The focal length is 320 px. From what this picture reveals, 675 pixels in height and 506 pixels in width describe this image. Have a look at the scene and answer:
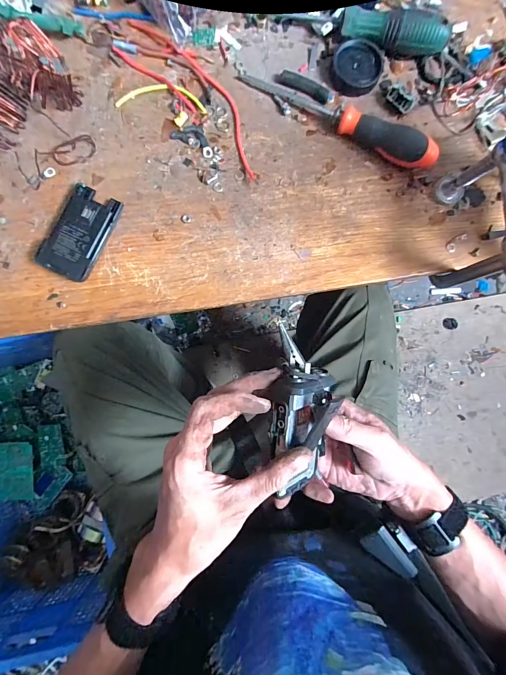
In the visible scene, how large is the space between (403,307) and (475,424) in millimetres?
429

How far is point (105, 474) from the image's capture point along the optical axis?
449 millimetres

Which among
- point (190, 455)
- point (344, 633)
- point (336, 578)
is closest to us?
point (190, 455)

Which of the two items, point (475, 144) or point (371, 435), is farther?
point (475, 144)

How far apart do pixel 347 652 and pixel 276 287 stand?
29.9cm

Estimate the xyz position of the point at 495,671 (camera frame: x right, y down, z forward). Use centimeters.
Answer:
(18.7, 25.8, 25.1)

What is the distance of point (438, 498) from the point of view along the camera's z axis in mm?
307

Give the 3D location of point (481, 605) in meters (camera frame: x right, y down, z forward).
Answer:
(0.208, 0.244, 0.296)

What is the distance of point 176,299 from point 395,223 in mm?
244

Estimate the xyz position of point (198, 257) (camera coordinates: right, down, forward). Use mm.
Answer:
(-56, -83, 334)

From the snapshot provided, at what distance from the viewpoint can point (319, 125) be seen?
0.346 m

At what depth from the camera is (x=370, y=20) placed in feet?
1.075

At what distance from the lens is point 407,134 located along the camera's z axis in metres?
0.313

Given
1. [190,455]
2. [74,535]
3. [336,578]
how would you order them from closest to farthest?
[190,455]
[336,578]
[74,535]

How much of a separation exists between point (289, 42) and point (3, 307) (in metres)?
0.410

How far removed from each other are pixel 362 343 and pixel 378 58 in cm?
34.2

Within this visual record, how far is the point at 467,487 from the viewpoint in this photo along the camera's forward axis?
1001mm

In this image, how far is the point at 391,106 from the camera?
0.351m

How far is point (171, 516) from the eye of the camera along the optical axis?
22.7cm

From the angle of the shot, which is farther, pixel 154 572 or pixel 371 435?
pixel 371 435

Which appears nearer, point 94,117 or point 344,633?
point 344,633

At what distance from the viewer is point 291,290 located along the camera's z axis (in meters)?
0.337

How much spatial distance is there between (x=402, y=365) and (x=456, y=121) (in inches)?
31.79
